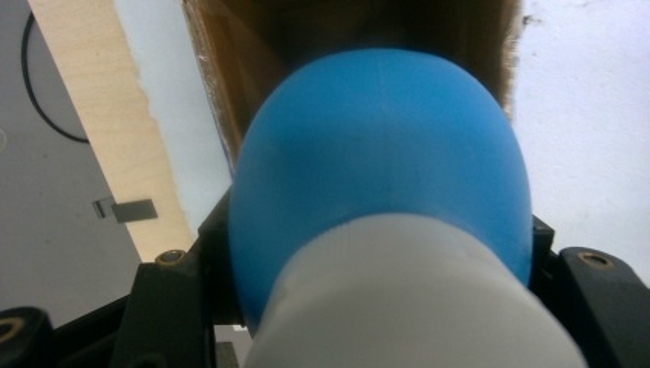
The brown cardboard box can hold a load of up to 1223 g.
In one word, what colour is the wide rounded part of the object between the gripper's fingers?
Blue

distance camera point x=23, y=160
about 100.3 cm

Estimate how far from the lens the carton near x=230, y=69 is.
about 12.3 cm

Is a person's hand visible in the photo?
No, there isn't one

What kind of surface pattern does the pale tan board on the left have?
light wood grain

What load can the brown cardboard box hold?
up to 1223 g

